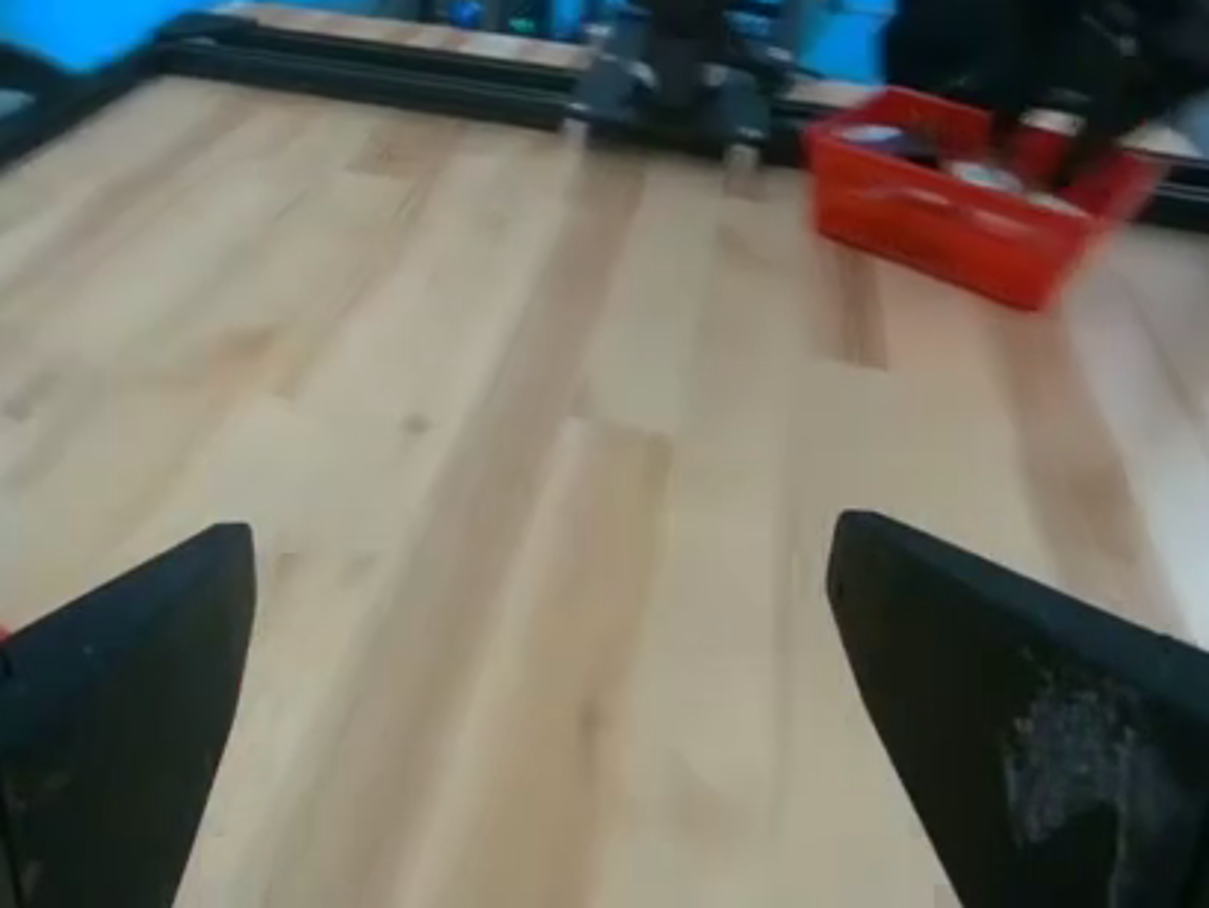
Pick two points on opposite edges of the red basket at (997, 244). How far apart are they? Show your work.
Actual span ≈ 14.3 cm
Edge pixels: (807, 155), (1101, 237)
Span in the image = √((1101 - 807)² + (237 - 155)²) = 305 px
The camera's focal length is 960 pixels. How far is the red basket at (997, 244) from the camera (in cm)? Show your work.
Distance = focal length · actual span / span in the image = 960 · 14.3 / 305 = 45.0 cm
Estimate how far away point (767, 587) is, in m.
0.33
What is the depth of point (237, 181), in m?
0.56
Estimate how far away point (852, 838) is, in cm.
25.3
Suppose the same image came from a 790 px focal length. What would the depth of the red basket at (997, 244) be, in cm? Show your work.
Distance = focal length · actual span / span in the image = 790 · 14.3 / 305 = 37.0 cm
